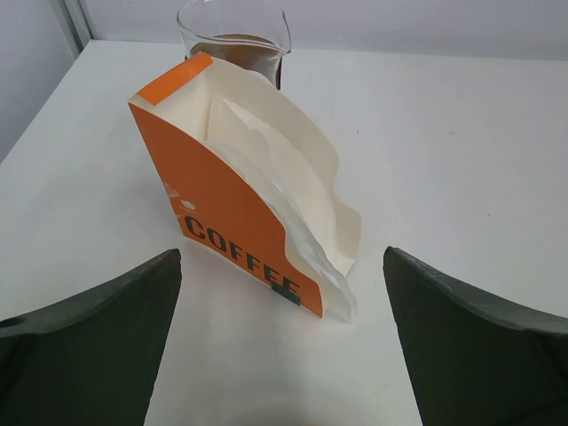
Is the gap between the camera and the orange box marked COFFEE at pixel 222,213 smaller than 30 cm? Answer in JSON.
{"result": true}
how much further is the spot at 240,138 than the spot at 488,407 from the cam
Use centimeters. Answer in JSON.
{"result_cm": 11.8}
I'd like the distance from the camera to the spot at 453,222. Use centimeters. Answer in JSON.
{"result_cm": 29.8}
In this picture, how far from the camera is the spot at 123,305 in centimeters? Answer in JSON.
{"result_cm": 9.8}
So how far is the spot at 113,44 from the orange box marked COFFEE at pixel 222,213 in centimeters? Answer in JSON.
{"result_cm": 38.5}
